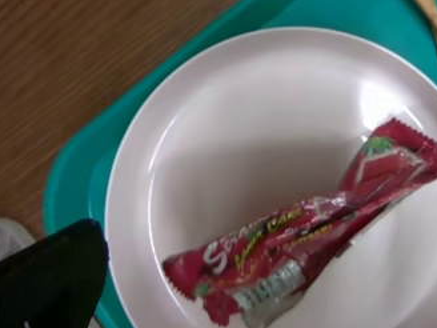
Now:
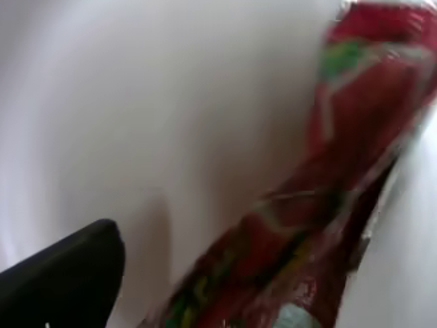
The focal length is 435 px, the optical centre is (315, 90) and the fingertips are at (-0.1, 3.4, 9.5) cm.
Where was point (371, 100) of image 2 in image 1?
[385, 172]
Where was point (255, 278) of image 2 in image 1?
[297, 231]
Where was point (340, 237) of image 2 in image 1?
[338, 236]
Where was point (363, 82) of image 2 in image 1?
[384, 161]
